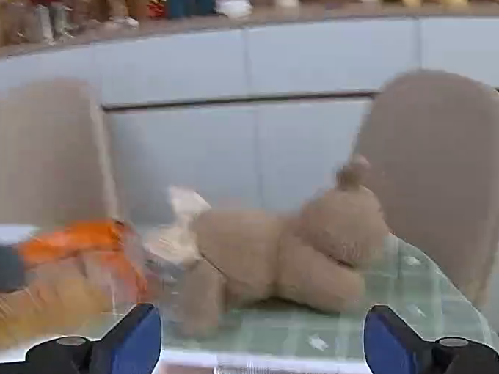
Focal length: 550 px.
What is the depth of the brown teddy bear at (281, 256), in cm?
54.2
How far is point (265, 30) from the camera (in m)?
1.263
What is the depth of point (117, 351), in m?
0.097
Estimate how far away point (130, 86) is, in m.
1.377
